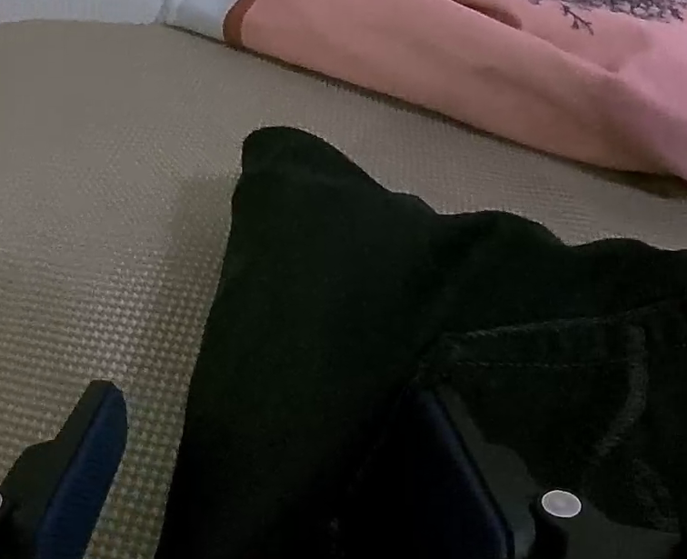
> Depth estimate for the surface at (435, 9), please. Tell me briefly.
Around 24.9 centimeters.
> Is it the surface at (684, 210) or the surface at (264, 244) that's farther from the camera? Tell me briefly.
The surface at (684, 210), it's more distant.
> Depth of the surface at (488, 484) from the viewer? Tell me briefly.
Its depth is about 8.7 centimeters.
